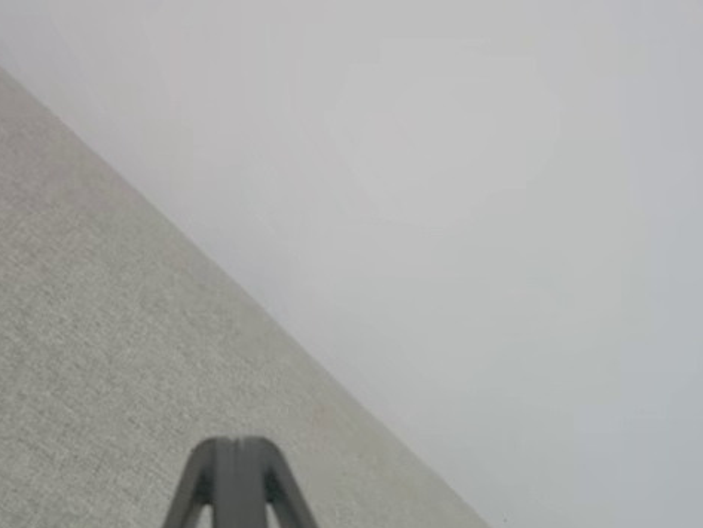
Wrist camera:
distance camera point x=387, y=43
around 23.6 in
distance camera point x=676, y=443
around 31.4 in
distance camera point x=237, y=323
around 16.1 in
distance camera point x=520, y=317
around 28.3 in
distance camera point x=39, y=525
around 8.2 in
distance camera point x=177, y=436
around 11.4 in
